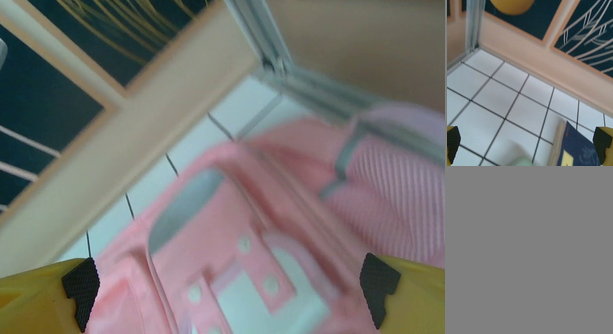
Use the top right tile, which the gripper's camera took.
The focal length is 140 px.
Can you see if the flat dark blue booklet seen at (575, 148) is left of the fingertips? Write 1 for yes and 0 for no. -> 0
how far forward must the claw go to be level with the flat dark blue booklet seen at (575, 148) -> About 15.8 centimeters, forward only.
